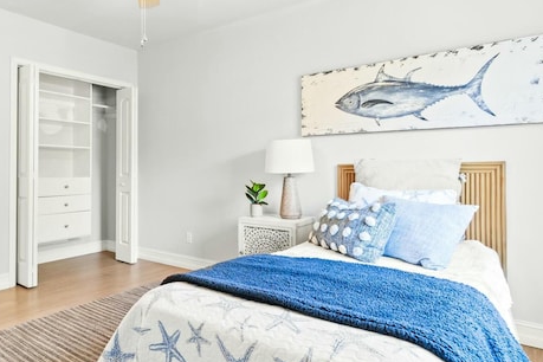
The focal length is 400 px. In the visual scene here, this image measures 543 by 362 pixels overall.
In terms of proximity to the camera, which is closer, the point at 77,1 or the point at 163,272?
the point at 77,1

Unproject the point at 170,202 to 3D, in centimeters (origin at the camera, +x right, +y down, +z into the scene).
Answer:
(-115, 24, 447)

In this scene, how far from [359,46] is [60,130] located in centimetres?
371

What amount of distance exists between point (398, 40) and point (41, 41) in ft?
10.9

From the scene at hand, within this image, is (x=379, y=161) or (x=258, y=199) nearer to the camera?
(x=379, y=161)

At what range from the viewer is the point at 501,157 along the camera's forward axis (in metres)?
2.77

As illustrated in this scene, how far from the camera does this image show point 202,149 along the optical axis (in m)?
4.21

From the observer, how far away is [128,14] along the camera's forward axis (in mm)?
3604

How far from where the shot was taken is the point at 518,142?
2.71 m

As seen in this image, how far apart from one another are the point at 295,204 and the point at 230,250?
1045mm

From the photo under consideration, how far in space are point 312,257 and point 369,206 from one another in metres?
0.48

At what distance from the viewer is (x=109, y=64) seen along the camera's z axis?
173 inches

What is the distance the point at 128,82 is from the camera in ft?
15.1

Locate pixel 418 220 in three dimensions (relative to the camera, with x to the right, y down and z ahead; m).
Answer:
(0.82, 0.22, 2.36)

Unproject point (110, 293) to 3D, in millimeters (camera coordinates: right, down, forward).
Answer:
(-1423, 993, 3481)

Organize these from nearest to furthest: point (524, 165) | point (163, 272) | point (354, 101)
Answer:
1. point (524, 165)
2. point (354, 101)
3. point (163, 272)

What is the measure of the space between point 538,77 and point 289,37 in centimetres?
190

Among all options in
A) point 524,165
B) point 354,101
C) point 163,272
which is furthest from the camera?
point 163,272

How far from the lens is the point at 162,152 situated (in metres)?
4.52

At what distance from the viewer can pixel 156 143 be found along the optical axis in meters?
4.57

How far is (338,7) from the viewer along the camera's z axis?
10.9ft

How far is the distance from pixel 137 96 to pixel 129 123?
0.39m

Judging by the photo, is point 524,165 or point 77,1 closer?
point 524,165
